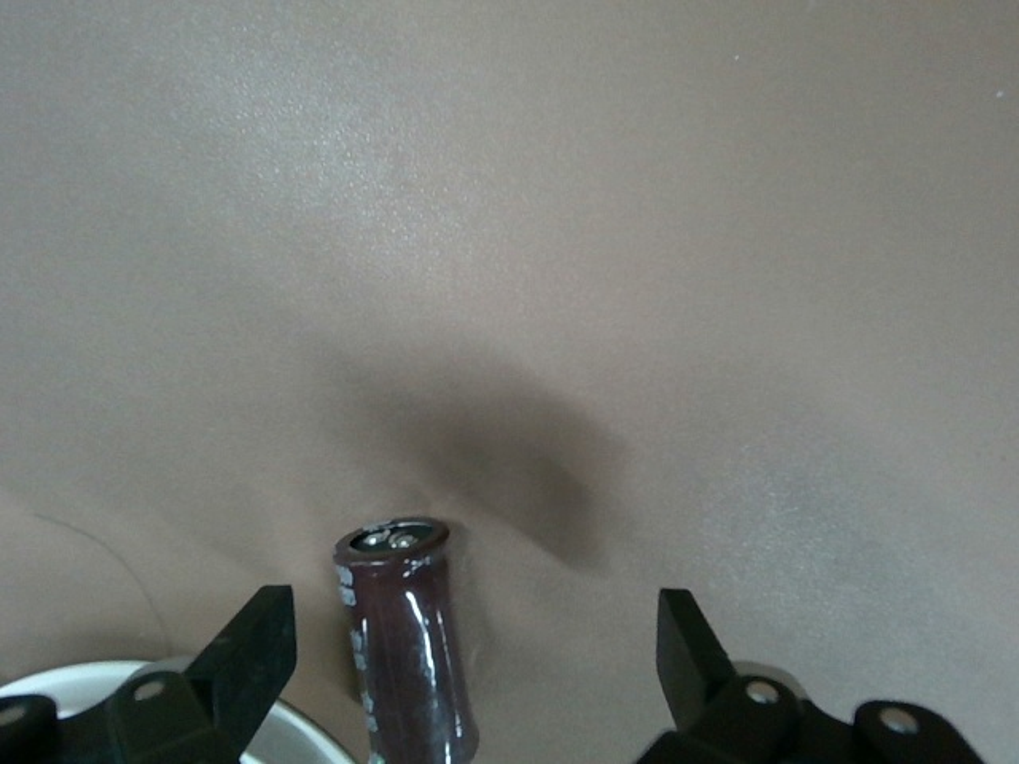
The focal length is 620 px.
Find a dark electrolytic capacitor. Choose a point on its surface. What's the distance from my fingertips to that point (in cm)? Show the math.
Where the fingertips would meet: pixel (475, 622), depth ≈ 16.4 cm
Dark electrolytic capacitor: pixel (390, 564), depth ≈ 14.7 cm
Ahead = object depth − fingertip depth = 14.7 − 16.4 = -1.7 cm
Right of the fingertips ≈ -1.9 cm
Down from the fingertips ≈ -2.0 cm
Distance = √(ahead² + right² + down²) = √((-1.7)² + (-1.9)² + (-2.0)²) = 3.2 cm
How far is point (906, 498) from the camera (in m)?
0.174
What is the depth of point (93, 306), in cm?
16.4
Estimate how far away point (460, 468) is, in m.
0.171
